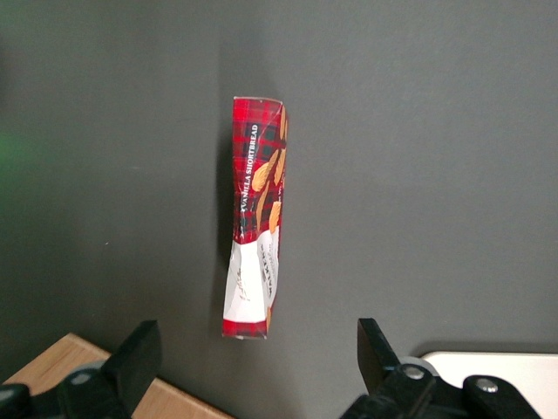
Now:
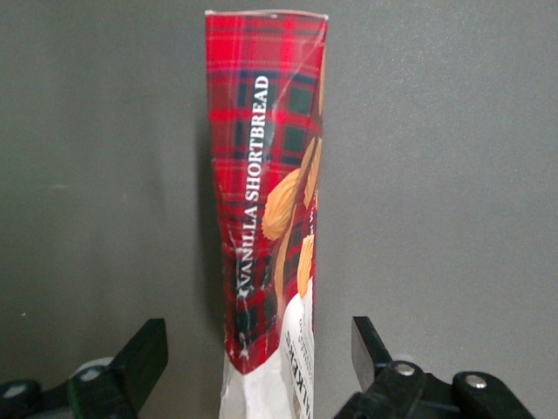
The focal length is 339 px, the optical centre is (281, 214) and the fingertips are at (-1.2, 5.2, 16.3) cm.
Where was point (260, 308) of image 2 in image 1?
[249, 219]
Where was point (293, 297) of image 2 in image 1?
[266, 230]
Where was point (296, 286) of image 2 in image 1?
[268, 225]
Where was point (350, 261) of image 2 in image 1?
[301, 219]
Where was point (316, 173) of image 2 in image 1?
[282, 167]
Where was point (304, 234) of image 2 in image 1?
[274, 199]
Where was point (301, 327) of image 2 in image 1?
[270, 249]
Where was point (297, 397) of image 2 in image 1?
[264, 273]
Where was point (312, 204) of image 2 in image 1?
[280, 184]
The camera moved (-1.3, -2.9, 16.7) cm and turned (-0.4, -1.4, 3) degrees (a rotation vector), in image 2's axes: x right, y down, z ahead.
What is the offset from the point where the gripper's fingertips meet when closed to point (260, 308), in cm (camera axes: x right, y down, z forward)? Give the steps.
Same point in image 1: (249, 219)
Lens distortion: small
With the camera's turn undone = (249, 219) rotated by (0.4, 1.4, -3) degrees = (258, 218)
Parallax in y = 218 − 308 = -90 px
Pixels from centre = 218 − 214 = 4 px
Depth = (focal length × move down − pixels from centre × move ahead) / parallax = (339 × (-2.9) − 4 × 16.7) / (-90) = (-983.1 − 66.8) / (-90) = -1049.9 / (-90) = 11.7 cm
Right of the camera = (x − centre x) × depth / focal length = (260 − 281) × 11.7 / 339 = -0.7 cm
Down from the camera = (y − centre y) × depth / focal length = (308 − 214) × 11.7 / 339 = 3.2 cm
Offset = (right, down, depth) − fingertips = (-0.7, 3.2, 11.7) − (-1.2, 5.2, 16.3) = (0.5, -2.0, -4.6) cm
Between the fingers? no
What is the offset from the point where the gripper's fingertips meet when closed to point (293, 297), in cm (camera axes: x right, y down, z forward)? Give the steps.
Same point in image 1: (266, 230)
Lens distortion: small
With the camera's turn undone = (266, 230) rotated by (0.4, 1.4, -3) degrees = (275, 228)
Parallax in y = 228 − 297 = -69 px
Pixels from centre = 228 − 214 = 14 px
Depth = (focal length × move down − pixels from centre × move ahead) / parallax = (339 × (-2.9) − 14 × 16.7) / (-69) = (-983.1 − 233.8) / (-69) = -1216.9 / (-69) = 17.6 cm
Right of the camera = (x − centre x) × depth / focal length = (293 − 281) × 17.6 / 339 = 0.6 cm
Down from the camera = (y − centre y) × depth / focal length = (297 − 214) × 17.6 / 339 = 4.3 cm
Offset = (right, down, depth) − fingertips = (0.6, 4.3, 17.6) − (-1.2, 5.2, 16.3) = (1.8, -0.9, 1.3) cm
Between the fingers? maybe
